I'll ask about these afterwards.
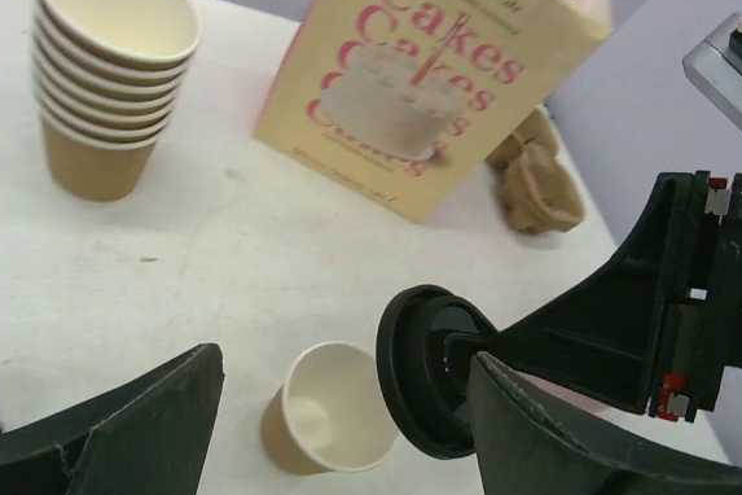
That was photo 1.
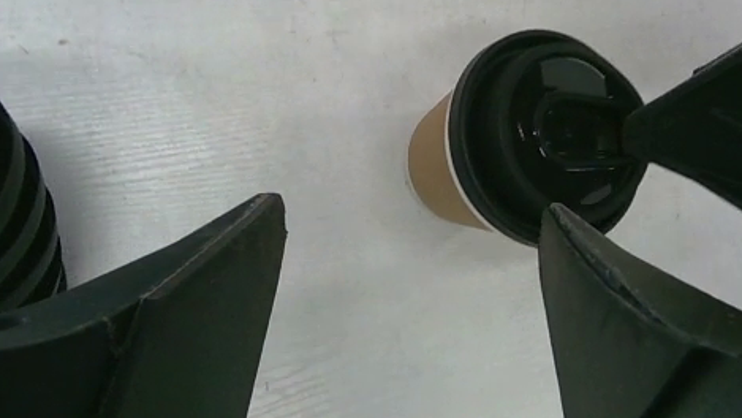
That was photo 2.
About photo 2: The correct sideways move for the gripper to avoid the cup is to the left.
